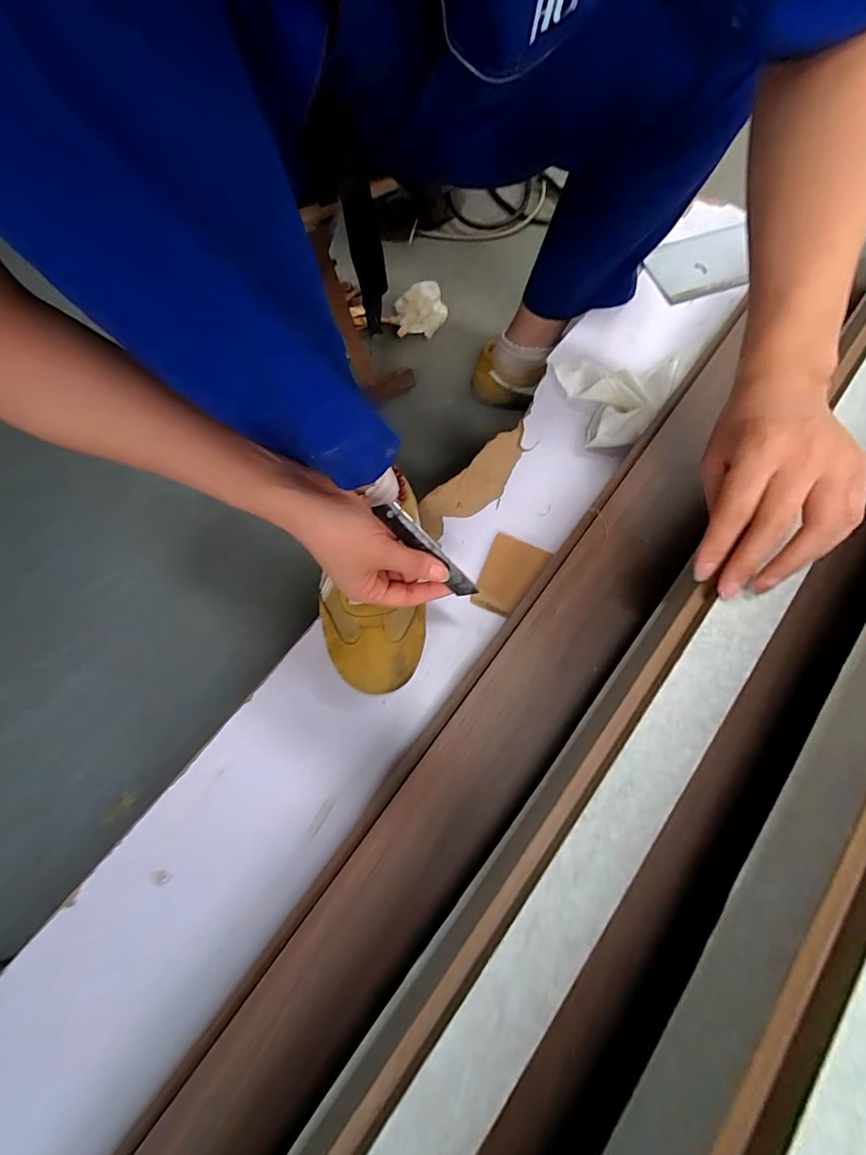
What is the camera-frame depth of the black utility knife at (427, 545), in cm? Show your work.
Edges: (380, 504), (472, 596)
Physical span across the line of sight ≈ 9.9 cm
Span in the image = √((472 − 380)² + (596 − 504)²) = 130 px
Focal length ≈ 440 px
Distance = focal length × physical span ÷ span in the image = 440 × 9.9 ÷ 130 = 33.5 cm
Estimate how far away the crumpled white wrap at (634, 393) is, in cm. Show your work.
Edges: (551, 366), (699, 355)
Physical span across the line of sight ≈ 17.3 cm
Span in the image = √((699 − 551)² + (366 − 355)²) = 148 px
Distance = focal length × physical span ÷ span in the image = 440 × 17.3 ÷ 148 = 51.4 cm
